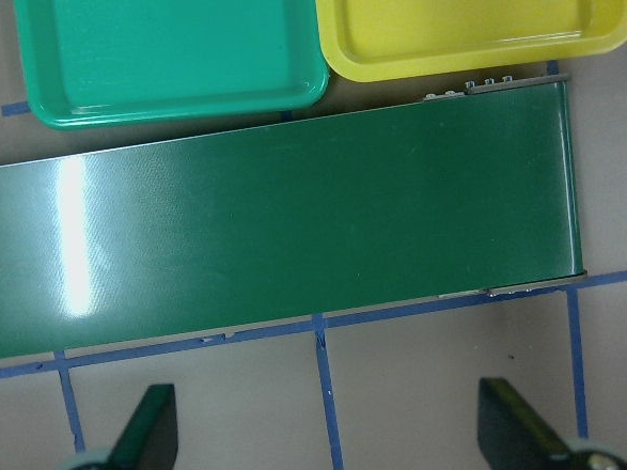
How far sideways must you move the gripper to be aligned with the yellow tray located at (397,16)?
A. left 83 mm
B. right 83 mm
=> B
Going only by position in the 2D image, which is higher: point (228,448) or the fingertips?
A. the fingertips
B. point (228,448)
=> A
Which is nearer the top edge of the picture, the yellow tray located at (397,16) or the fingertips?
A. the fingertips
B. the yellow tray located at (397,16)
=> B
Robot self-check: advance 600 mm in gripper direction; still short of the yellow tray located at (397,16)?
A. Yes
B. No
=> B
